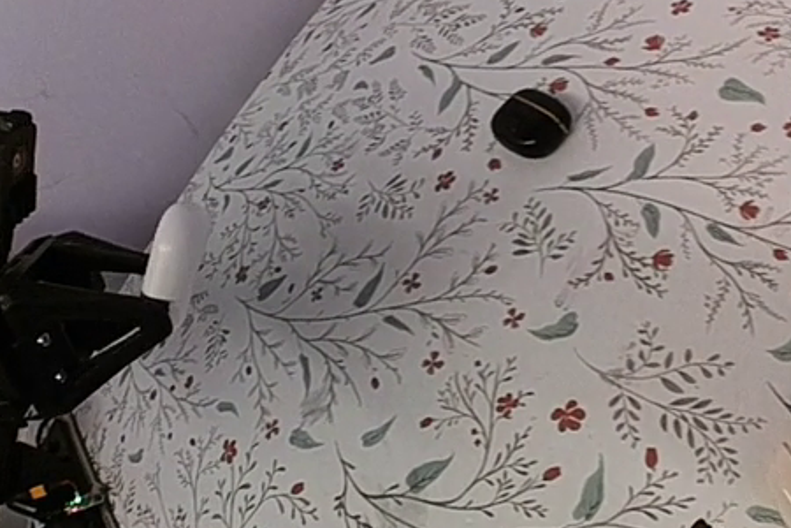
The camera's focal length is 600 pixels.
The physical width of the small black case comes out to 4.3 cm.
